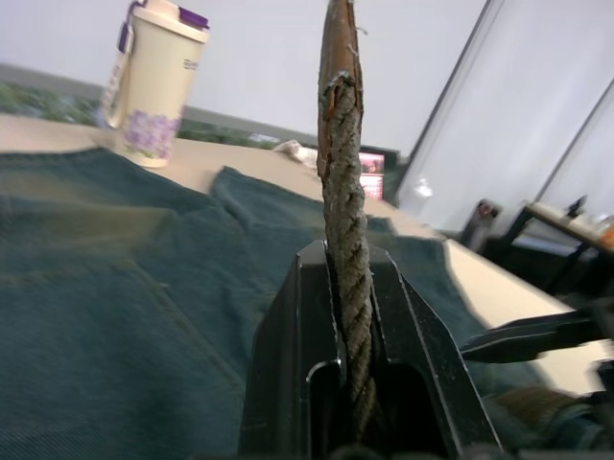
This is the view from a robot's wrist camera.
which is deeper pixel <232, 380> or pixel <176, 78>
Answer: pixel <176, 78>
Which is nearer to us in this shot, pixel <171, 265> or pixel <228, 203>?
Answer: pixel <171, 265>
In terms of distance from the camera, by what margin does pixel <484, 224> exceed pixel <179, 265>? Roughly is fine.
Answer: 786 mm
Tell me if pixel <242, 292> is nearer to the camera than 200 mm. Answer yes or no.
Answer: no
